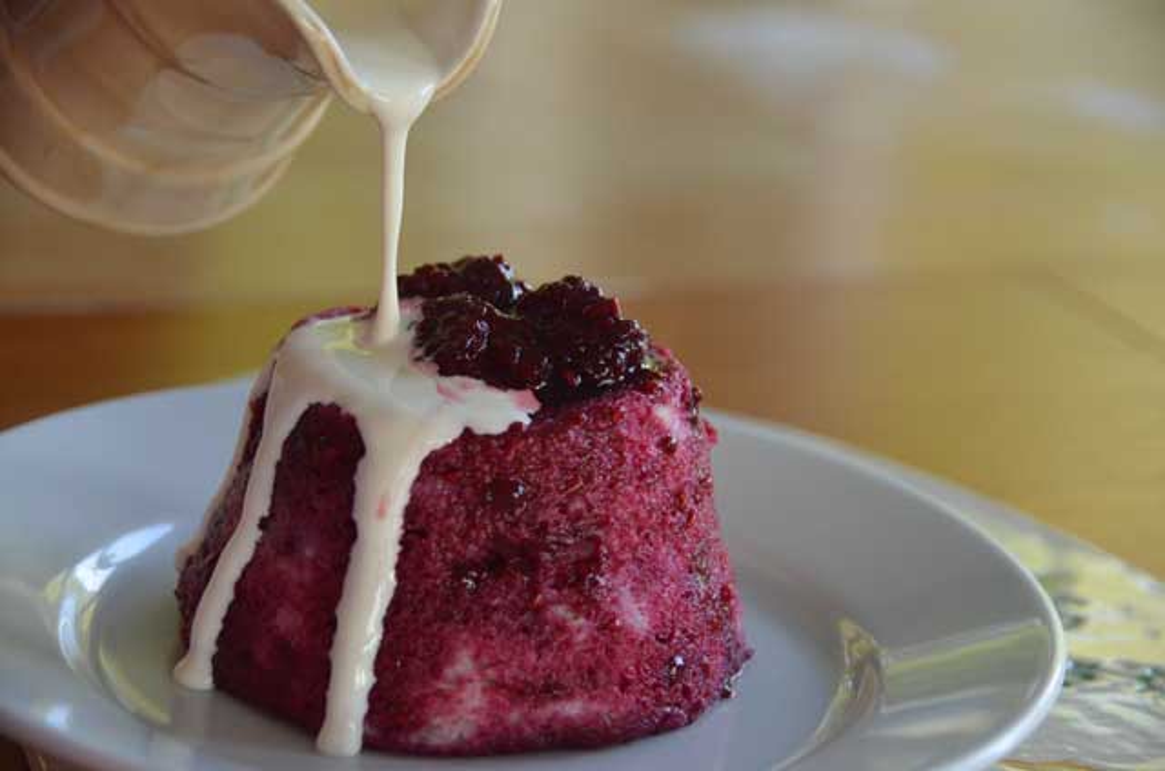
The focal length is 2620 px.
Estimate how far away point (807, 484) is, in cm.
45.1
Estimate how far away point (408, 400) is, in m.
0.37
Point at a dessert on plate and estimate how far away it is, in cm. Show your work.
Position in the image: (466, 530)
Opposite edges: (182, 562), (712, 502)
Span in pixels = √((712 − 182)² + (562 − 502)²) = 533 px
True span ≈ 7.6 cm
Distance from the camera = focal length × true span ÷ span in pixels = 2620 × 7.6 ÷ 533 = 37.4 cm
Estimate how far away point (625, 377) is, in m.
0.38
